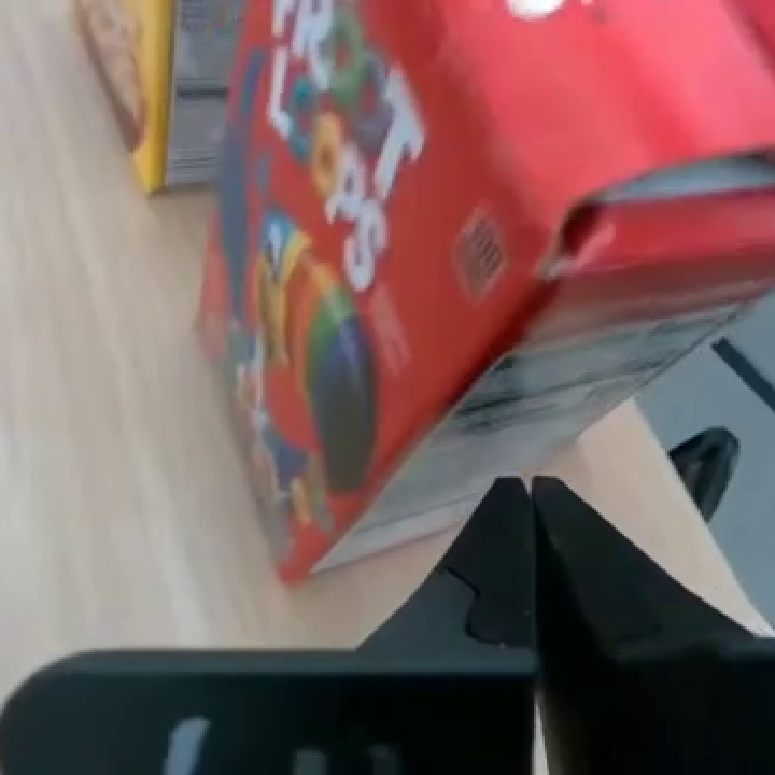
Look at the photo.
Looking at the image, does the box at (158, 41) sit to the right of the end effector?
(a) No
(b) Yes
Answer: a
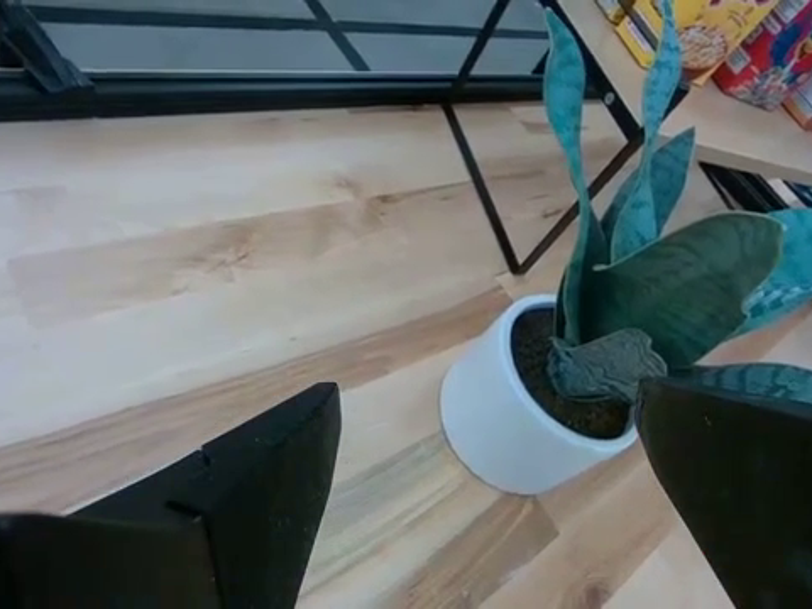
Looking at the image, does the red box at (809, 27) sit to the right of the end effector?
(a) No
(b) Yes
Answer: b
